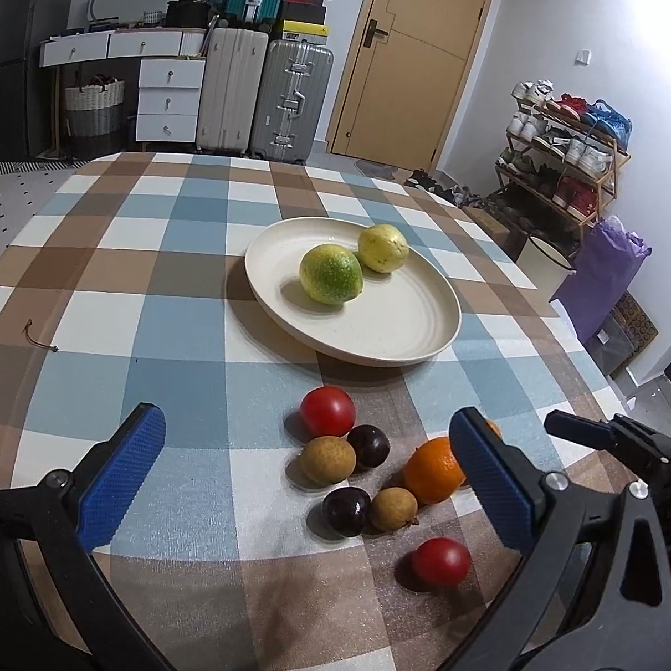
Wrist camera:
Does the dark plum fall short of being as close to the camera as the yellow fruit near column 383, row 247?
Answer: no
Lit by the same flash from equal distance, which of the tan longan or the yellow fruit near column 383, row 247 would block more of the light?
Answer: the yellow fruit
